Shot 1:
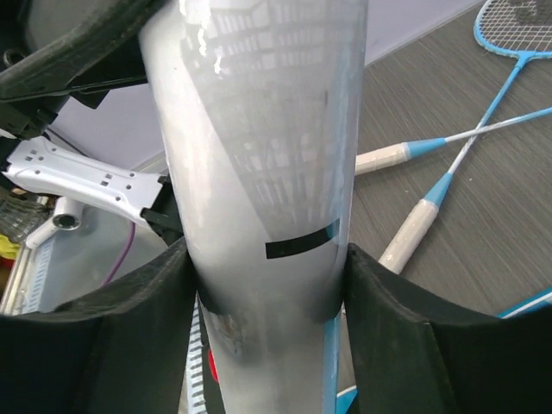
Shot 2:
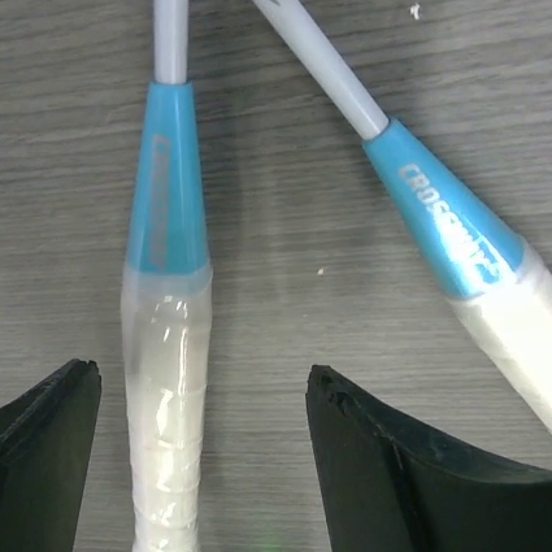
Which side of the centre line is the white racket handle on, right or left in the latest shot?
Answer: Right
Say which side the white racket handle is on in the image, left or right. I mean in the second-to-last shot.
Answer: Right
